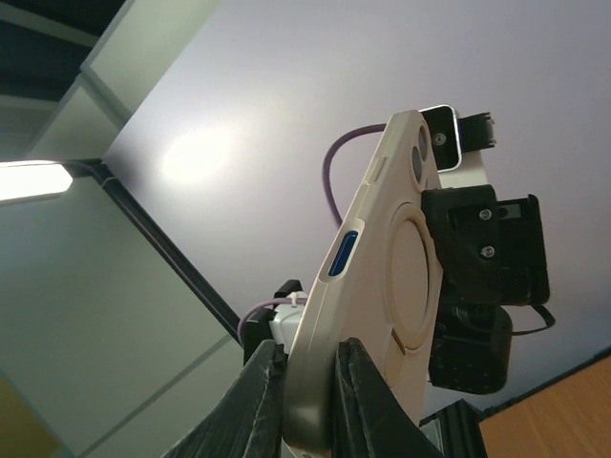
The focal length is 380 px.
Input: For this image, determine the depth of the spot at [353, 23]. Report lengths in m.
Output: That's 0.664 meters.
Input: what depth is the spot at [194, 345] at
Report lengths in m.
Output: Roughly 1.034 meters.
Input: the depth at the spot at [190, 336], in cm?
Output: Estimated at 102.0 centimeters.
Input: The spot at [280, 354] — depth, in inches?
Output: It's roughly 3.2 inches from the lens.
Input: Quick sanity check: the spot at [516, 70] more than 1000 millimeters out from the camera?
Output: No.
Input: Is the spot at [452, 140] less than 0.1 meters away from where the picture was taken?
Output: No.
